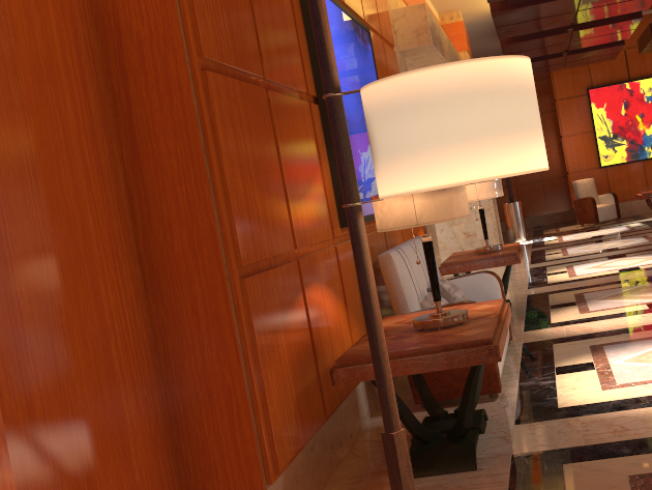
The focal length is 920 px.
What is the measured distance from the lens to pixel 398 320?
4.84 meters

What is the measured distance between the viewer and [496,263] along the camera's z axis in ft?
25.8

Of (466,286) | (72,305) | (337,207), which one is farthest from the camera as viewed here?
(466,286)

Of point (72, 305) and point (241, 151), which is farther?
point (241, 151)

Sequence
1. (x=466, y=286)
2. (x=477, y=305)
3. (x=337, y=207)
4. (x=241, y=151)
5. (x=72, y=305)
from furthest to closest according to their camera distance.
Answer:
(x=466, y=286) > (x=337, y=207) > (x=477, y=305) > (x=241, y=151) > (x=72, y=305)

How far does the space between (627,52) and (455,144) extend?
19118 millimetres

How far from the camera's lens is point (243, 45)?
13.1ft

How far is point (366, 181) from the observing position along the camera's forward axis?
5.98m

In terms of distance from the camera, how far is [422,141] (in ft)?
4.77

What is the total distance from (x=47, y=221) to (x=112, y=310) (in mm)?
454

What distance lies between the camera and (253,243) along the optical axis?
12.1ft

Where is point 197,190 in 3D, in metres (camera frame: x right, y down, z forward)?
(-0.48, -0.20, 3.45)

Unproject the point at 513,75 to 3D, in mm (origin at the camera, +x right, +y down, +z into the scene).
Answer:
(304, -275, 1465)

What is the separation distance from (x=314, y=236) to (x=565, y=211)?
18148 millimetres

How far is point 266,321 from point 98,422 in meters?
0.85

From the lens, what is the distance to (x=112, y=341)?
10.6 feet

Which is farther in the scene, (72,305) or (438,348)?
(438,348)

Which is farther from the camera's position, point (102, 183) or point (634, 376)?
point (634, 376)

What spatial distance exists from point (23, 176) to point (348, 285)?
102 inches

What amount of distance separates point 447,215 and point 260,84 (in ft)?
3.44

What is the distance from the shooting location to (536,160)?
4.87ft

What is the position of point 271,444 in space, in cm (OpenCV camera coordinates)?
(-21, 76, 355)

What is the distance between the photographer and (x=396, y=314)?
5394 mm
